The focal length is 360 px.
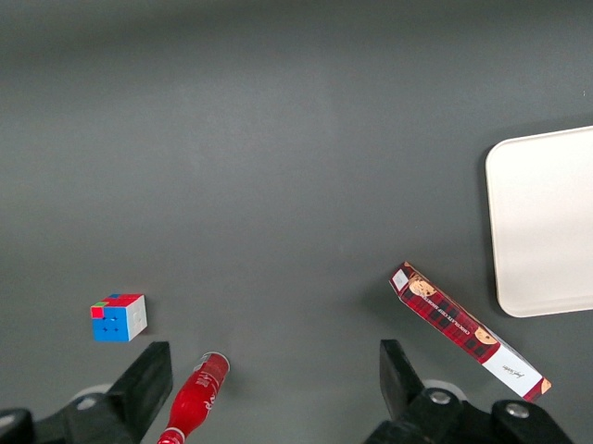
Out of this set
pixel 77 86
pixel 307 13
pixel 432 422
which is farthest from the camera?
pixel 77 86

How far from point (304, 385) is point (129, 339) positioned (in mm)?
284

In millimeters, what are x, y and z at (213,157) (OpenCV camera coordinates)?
(-130, -105, 544)

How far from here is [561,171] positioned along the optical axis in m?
0.510

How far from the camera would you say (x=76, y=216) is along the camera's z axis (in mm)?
572

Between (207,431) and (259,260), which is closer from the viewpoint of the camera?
(259,260)

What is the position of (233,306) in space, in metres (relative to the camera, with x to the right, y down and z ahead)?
(-0.106, 0.128, 0.576)

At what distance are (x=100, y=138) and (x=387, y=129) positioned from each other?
436mm

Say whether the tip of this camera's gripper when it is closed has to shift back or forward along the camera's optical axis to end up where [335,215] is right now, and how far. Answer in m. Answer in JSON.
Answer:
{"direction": "forward", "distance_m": 0.380}

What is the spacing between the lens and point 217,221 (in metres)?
0.558

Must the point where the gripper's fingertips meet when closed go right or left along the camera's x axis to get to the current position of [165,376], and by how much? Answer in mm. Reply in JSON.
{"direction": "left", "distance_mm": 42}

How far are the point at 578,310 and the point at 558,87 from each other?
1.074 ft

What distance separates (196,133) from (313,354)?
39.2 cm

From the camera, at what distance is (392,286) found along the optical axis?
1.814ft

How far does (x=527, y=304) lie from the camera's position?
0.538m

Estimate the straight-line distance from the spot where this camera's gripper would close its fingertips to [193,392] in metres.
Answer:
0.380

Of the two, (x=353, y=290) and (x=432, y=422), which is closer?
(x=432, y=422)

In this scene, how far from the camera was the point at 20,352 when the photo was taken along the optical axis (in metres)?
0.613

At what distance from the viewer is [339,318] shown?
1.858 feet

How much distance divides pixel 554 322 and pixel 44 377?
84.0 cm

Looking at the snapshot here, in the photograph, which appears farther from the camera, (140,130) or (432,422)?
(140,130)

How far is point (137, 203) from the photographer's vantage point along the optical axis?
562 mm

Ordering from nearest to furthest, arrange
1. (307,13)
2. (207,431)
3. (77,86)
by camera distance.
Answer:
(307,13) → (77,86) → (207,431)

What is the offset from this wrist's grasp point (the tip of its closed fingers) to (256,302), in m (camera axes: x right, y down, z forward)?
(-0.056, 0.069, 0.409)

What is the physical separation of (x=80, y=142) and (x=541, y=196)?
69.8 cm

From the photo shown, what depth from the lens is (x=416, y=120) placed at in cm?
51.7

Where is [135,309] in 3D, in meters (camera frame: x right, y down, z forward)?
(-0.255, 0.129, 0.557)
